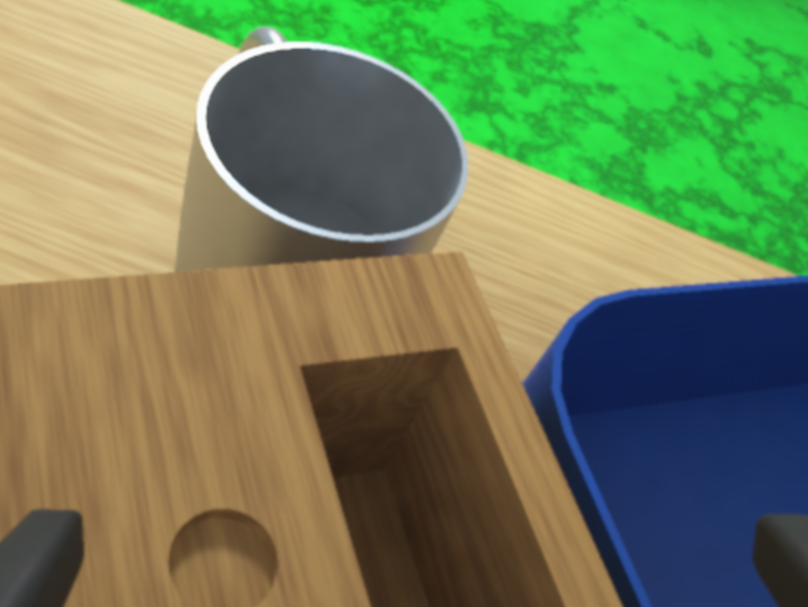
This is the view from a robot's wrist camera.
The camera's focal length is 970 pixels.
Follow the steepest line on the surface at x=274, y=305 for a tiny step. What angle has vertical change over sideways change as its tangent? 0 degrees
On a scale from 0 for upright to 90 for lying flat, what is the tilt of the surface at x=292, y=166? 3 degrees
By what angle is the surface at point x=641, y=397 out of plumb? 1 degree
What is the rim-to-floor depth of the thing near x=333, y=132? 0.062 metres
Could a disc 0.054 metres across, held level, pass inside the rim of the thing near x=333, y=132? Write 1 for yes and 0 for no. 1
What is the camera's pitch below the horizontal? 49 degrees
